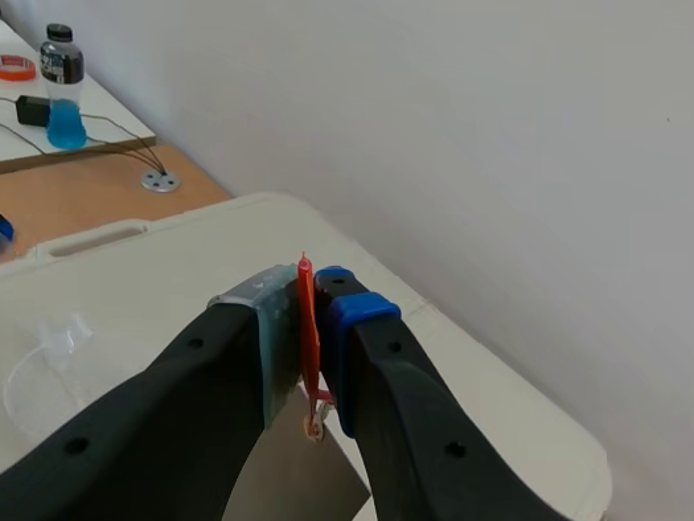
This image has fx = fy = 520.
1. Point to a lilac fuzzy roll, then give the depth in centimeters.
can't see any lilac fuzzy roll
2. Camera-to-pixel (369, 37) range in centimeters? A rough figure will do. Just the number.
73
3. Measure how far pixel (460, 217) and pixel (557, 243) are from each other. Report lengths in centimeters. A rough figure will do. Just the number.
14
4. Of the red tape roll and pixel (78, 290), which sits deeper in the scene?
red tape roll
